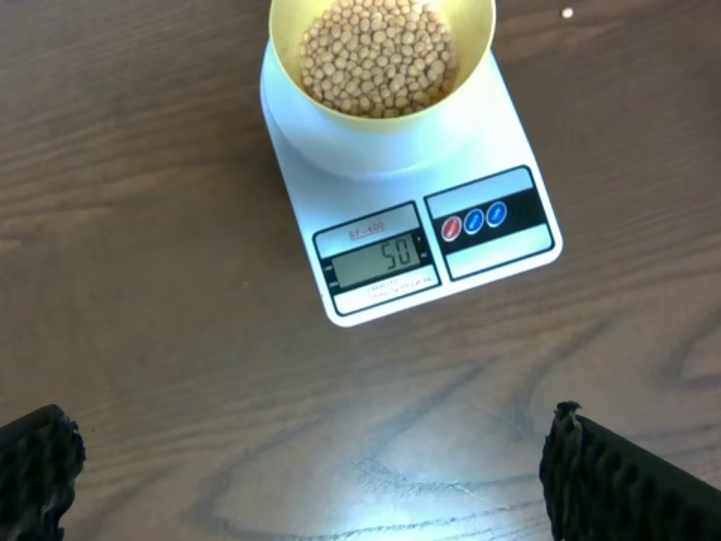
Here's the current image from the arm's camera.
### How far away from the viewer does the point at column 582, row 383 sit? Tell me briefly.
From the lens, the point at column 582, row 383 is about 0.313m away.

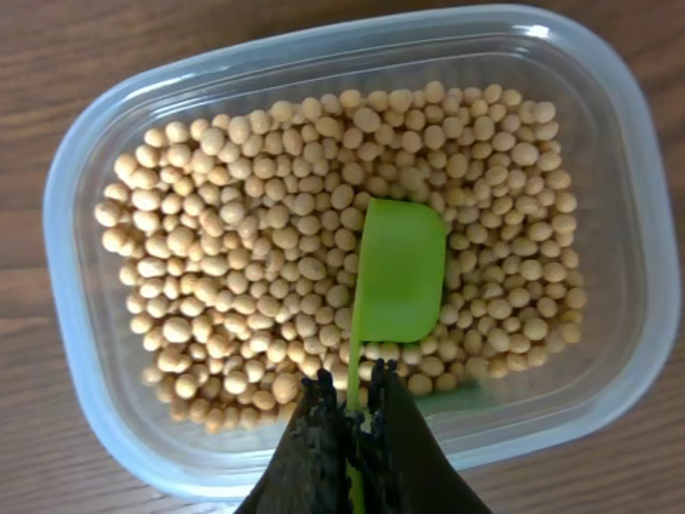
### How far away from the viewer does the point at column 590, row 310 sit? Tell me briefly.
From the lens, the point at column 590, row 310 is about 0.139m away.

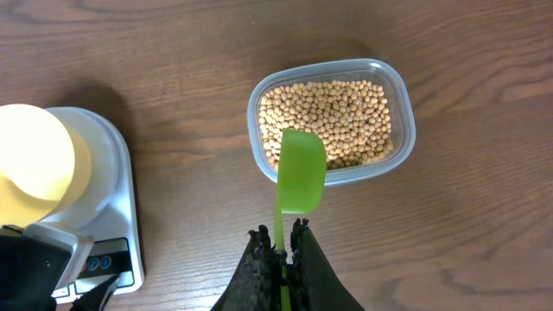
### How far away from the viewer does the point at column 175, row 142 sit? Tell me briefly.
From the lens, the point at column 175, row 142 is about 0.348m away.

